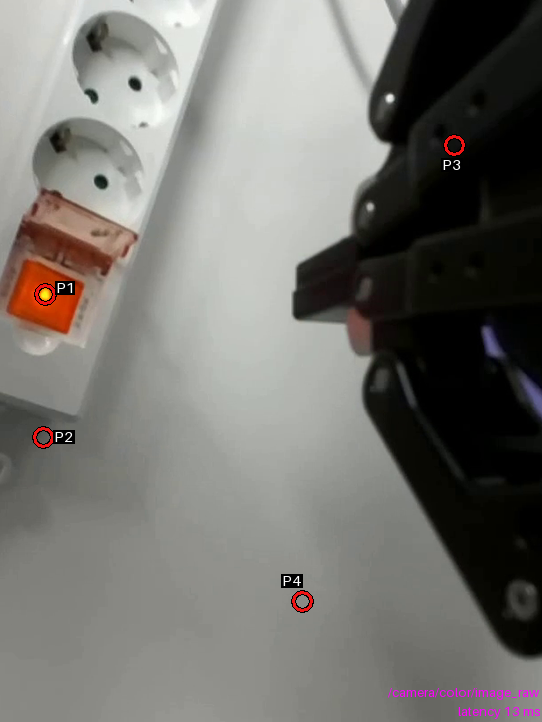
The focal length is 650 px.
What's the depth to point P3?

Somewhere near 97 millimetres.

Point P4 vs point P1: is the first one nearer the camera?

Nope.

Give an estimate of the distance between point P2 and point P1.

About 62 millimetres.

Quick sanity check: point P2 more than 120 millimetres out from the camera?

Yep.

